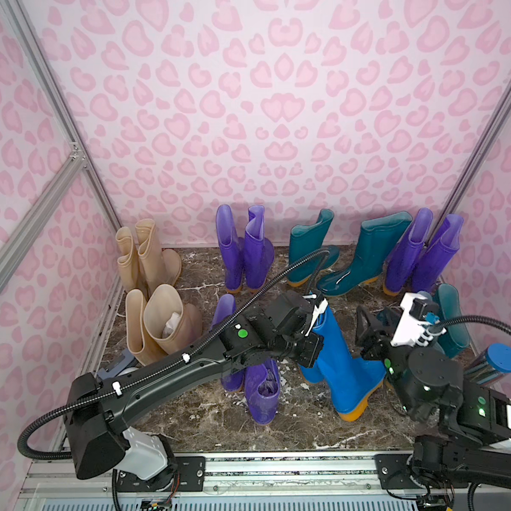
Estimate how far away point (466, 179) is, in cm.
102.2
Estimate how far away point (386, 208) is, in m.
1.152
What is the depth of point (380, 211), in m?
1.159
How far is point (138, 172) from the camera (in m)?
1.035
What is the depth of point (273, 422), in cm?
82.1
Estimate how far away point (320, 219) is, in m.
0.939
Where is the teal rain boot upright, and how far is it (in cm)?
(380, 235), 91.2 cm
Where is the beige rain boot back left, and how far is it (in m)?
(124, 236), 0.901 m
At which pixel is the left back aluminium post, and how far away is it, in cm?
(105, 223), 113.4 cm
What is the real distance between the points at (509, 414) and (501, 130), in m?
0.809
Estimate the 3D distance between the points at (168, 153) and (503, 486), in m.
1.115
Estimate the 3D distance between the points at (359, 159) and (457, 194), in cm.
36.5
